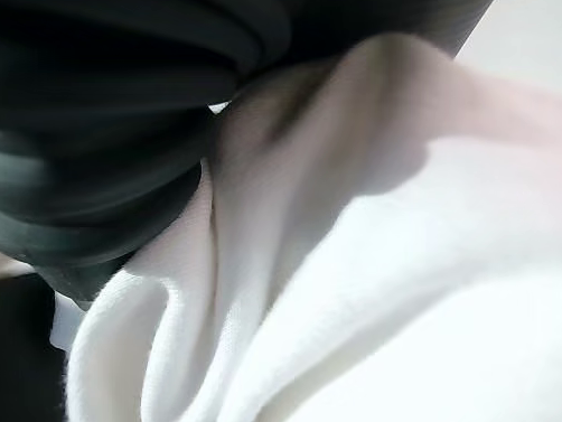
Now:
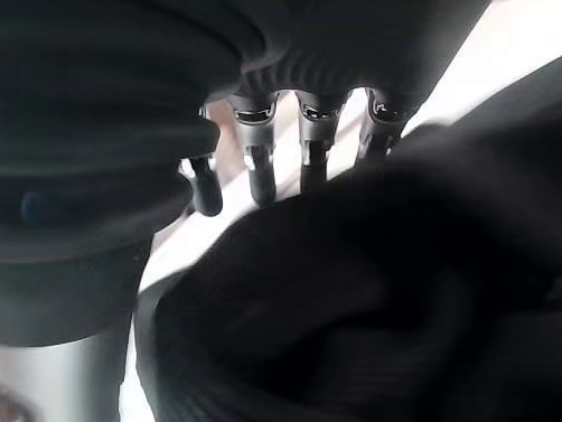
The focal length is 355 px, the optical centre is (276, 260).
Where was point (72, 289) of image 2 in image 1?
moved
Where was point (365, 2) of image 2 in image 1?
on the gripper
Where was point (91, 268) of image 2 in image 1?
on the gripper
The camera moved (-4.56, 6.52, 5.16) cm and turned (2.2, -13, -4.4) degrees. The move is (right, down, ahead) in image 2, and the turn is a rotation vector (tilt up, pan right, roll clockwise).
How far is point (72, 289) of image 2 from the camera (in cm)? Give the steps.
Match in image 1: it moved, so can't triangulate
Estimated depth ~ 7.1 cm
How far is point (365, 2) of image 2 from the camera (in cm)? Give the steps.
Match in image 1: it moves with the camera, so can't triangulate
Estimated depth ~ 6.1 cm
